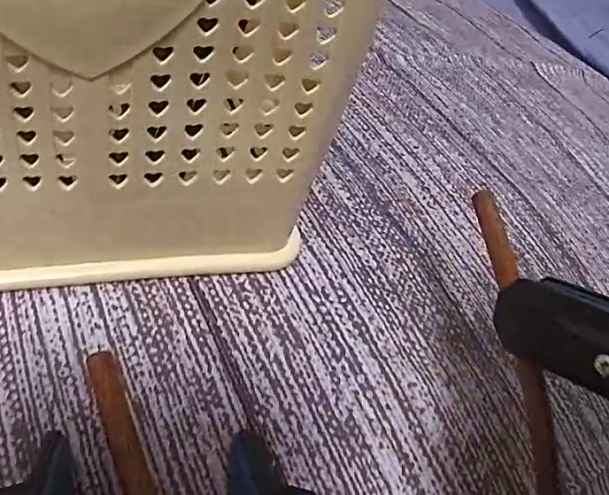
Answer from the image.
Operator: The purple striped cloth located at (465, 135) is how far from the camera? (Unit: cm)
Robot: 27.4 centimetres
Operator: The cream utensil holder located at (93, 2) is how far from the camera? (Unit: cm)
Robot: 9.0 centimetres
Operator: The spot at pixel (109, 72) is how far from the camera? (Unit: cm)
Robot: 10.5 centimetres
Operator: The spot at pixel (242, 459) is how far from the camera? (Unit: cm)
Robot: 10.2 centimetres
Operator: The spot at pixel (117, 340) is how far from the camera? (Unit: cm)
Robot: 14.0 centimetres
